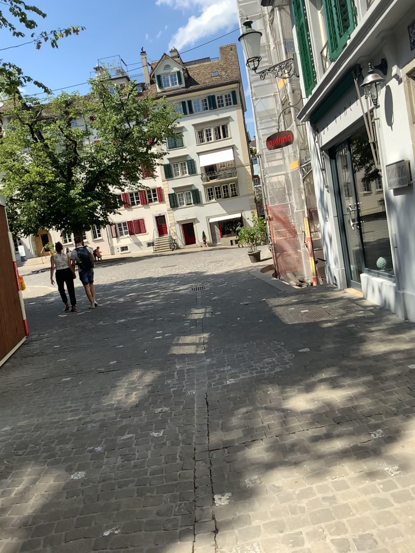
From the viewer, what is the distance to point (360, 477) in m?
2.38

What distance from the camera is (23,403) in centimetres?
441

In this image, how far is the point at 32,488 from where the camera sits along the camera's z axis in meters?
2.87

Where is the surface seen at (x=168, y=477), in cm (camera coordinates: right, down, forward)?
(-24, 122, 277)

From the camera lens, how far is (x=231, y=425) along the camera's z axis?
3348 millimetres

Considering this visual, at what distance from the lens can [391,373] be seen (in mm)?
3652

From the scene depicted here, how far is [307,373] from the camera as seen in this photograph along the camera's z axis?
408 cm

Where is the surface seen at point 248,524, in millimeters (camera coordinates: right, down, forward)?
(192, 1190, 2199)

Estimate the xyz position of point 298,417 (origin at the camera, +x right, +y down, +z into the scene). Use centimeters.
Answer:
(63, 100, 325)

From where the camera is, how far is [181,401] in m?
3.98

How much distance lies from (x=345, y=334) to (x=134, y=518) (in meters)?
3.25

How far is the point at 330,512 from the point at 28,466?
6.81 ft

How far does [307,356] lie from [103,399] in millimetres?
1987

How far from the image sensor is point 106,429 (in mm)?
3600

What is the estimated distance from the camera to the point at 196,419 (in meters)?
3.58

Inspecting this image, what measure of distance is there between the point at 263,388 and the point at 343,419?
0.96m
